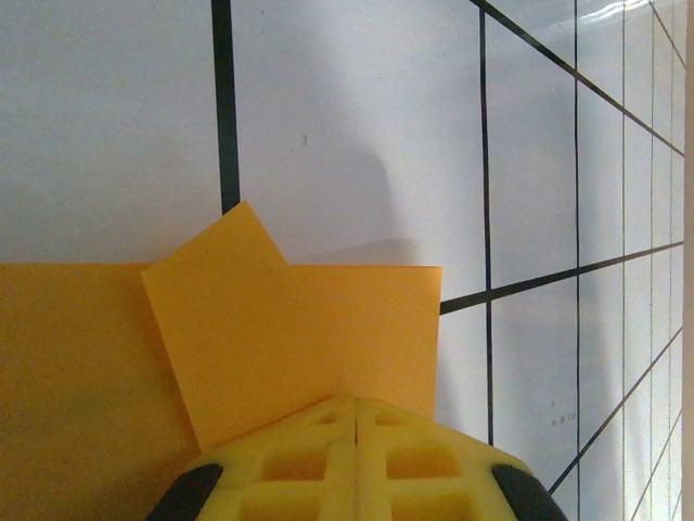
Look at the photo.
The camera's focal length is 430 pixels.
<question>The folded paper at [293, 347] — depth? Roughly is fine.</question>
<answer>3 inches</answer>
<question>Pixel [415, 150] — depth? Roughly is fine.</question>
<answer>5 inches</answer>
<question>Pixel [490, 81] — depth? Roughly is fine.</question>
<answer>6 inches</answer>
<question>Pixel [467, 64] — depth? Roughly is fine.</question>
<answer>5 inches</answer>
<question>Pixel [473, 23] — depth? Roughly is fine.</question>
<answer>6 inches</answer>
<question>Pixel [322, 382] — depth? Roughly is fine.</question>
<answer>3 inches</answer>
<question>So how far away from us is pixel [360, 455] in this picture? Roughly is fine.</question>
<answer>3 inches</answer>
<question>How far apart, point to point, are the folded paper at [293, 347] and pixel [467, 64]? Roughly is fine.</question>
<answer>4 inches</answer>
